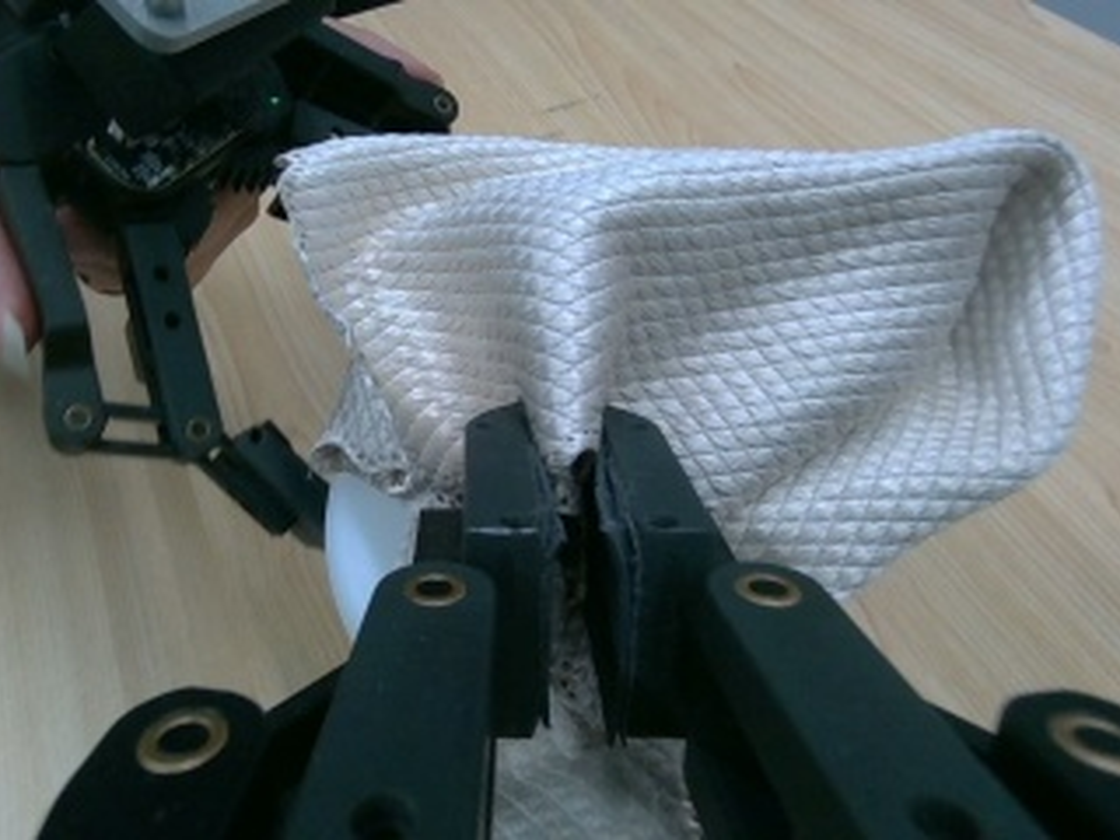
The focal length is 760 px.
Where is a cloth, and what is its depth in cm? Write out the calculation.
Position in the image: (729, 295)
Edge pixels: (357, 370), (1085, 362)
Apparent size = sqrt((1085 - 357)^2 + (370 - 362)^2) = 728 px
Physical size: about 10.1 cm
Depth = focal length * physical size / apparent size = 760 * 10.1 / 728 = 10.5 cm
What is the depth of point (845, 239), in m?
0.104
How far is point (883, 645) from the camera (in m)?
0.222
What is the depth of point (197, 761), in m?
0.055
